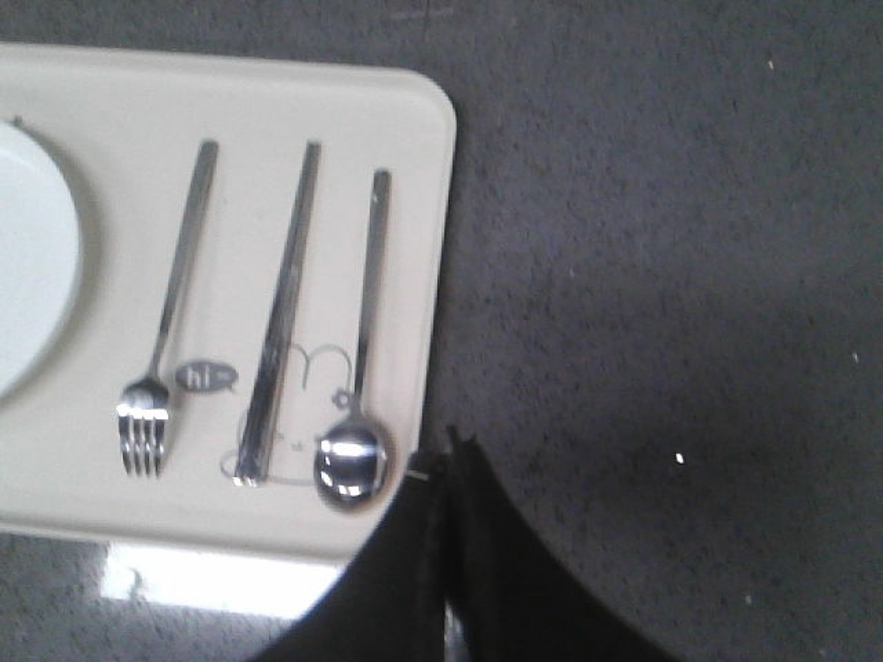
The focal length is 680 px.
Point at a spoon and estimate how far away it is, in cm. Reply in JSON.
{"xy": [351, 465], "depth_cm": 32.6}
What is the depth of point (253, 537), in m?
0.328
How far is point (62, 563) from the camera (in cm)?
33.0
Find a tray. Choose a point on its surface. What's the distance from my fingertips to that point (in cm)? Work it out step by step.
Where the fingertips would meet: pixel (454, 501), depth ≈ 11.7 cm
Tray: pixel (120, 117), depth ≈ 38.3 cm
Ahead = object depth - fingertip depth = 38.3 - 11.7 = 26.6 cm
Right of the fingertips ≈ -18.0 cm
Down from the fingertips ≈ -14.2 cm
Distance = sqrt(ahead^2 + right^2 + down^2) = sqrt(26.6^2 + (-18.0)^2 + (-14.2)^2) = 35.1 cm
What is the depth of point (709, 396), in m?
0.336
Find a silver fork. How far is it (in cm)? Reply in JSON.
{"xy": [142, 410], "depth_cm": 33.0}
